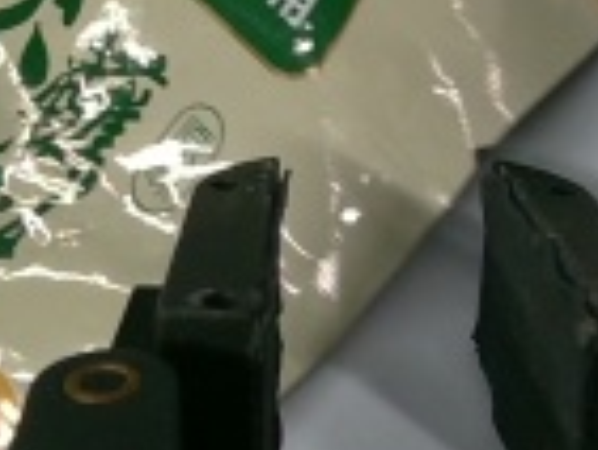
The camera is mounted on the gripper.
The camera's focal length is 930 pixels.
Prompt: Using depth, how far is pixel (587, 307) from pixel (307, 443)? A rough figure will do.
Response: roughly 6 cm

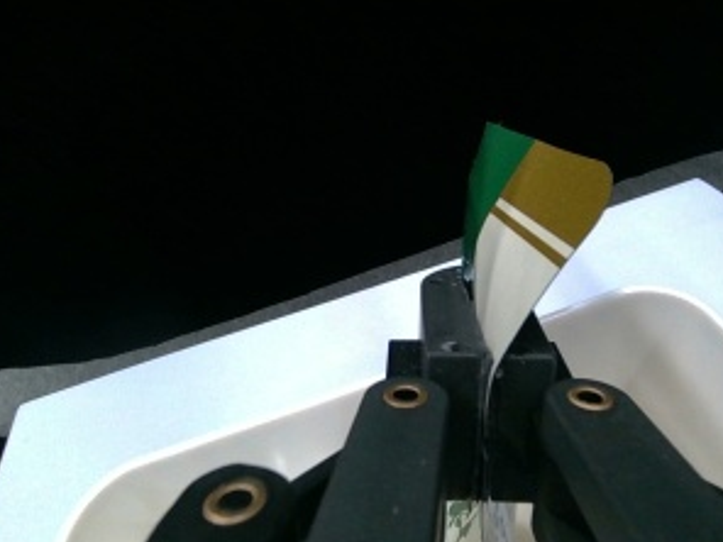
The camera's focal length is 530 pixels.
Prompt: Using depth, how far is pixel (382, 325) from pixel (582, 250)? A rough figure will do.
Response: roughly 14 cm

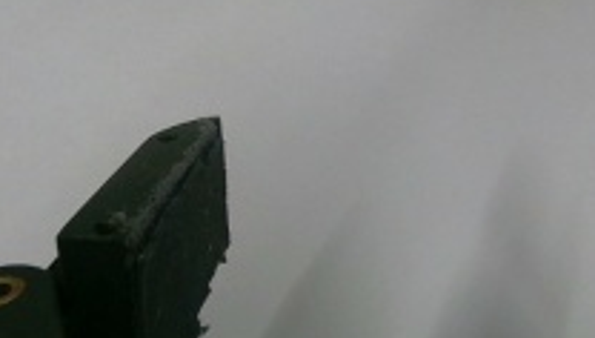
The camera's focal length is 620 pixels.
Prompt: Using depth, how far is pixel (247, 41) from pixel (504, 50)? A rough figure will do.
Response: roughly 7 cm

